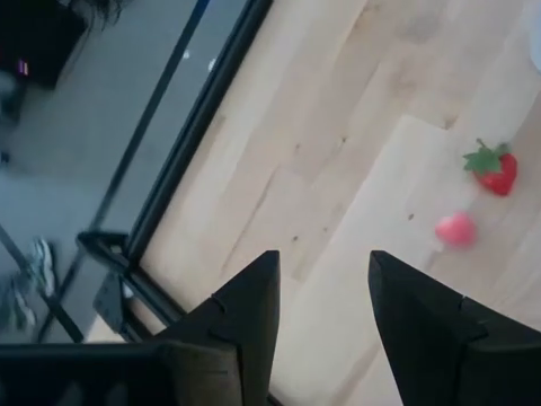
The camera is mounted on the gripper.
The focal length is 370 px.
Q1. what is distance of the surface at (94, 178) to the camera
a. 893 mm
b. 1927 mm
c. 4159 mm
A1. b

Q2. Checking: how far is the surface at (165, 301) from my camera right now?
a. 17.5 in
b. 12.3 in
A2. a

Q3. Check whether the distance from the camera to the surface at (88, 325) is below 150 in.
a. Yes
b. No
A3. a

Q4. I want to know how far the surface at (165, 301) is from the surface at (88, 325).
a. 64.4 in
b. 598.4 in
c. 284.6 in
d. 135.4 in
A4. a

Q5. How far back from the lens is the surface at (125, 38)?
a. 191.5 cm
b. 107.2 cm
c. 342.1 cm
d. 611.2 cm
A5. a

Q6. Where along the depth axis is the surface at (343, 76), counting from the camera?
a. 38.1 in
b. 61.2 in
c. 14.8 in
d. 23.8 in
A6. c

